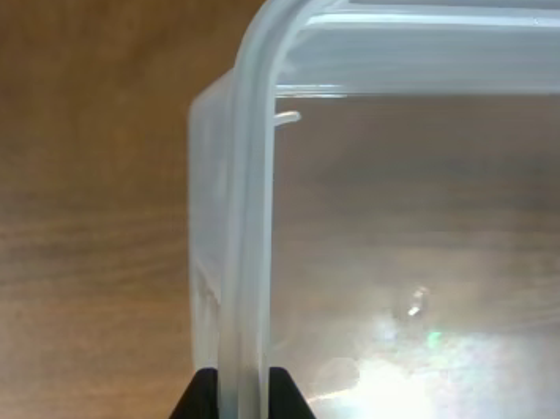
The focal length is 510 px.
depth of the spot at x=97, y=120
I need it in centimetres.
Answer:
20
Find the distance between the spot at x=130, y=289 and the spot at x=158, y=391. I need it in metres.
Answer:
0.06
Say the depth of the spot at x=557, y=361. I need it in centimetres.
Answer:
29
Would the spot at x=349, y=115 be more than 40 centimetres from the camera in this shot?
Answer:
no
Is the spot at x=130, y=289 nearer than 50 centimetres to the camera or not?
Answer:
yes
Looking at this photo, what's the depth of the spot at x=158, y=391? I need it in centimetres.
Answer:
25
